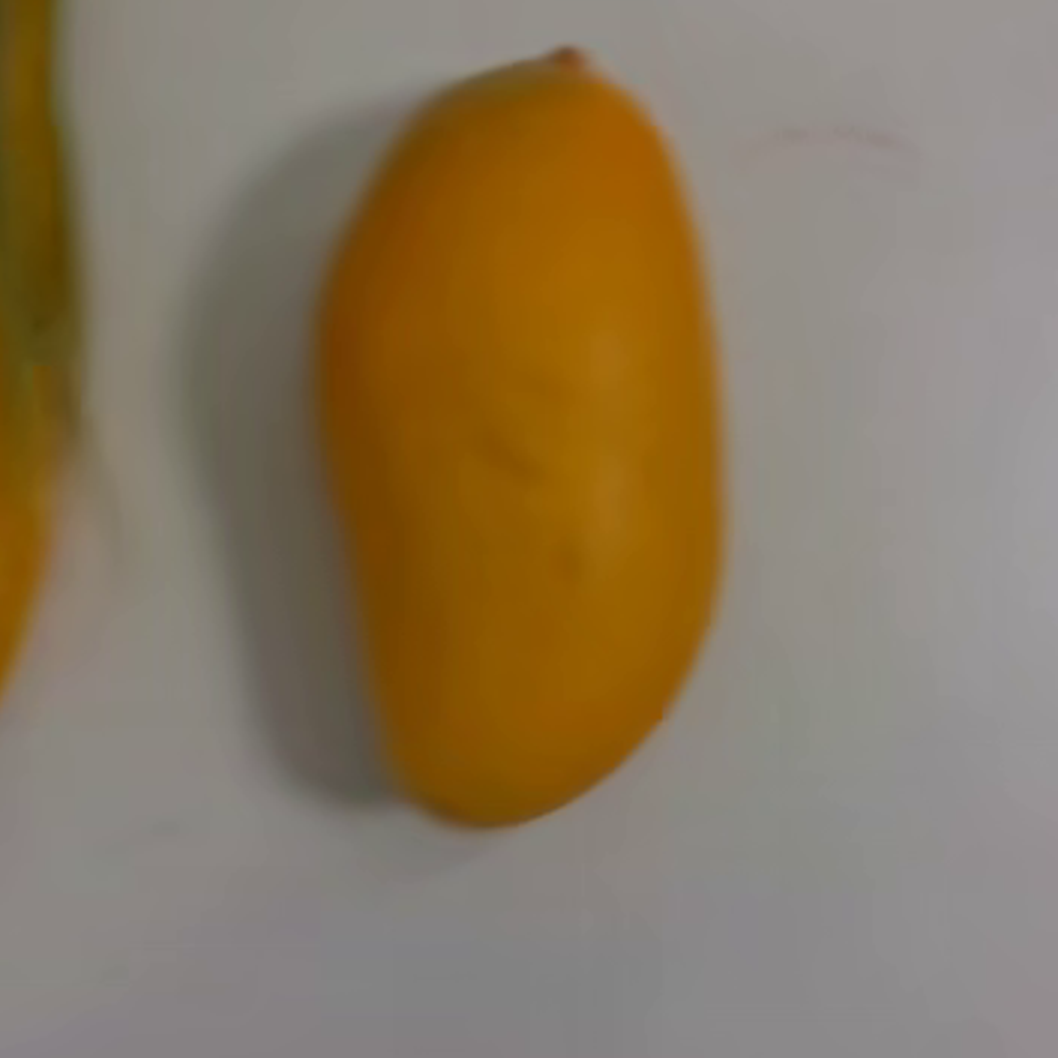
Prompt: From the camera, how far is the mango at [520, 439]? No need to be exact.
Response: ~0.25 metres

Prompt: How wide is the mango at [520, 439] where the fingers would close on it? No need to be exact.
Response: ~0.06 metres

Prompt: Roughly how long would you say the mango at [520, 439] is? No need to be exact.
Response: ~0.11 metres

